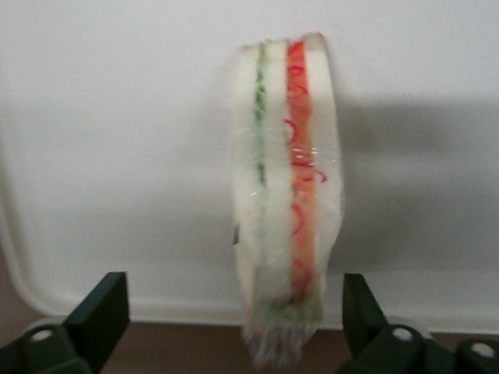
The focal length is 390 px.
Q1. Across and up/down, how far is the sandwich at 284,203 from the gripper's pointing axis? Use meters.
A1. right: 0.020 meters; up: 0.032 meters

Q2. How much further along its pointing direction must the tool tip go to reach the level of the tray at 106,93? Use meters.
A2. 0.087 meters

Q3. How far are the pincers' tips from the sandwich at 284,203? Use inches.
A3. 1.5 inches

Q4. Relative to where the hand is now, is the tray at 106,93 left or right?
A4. left

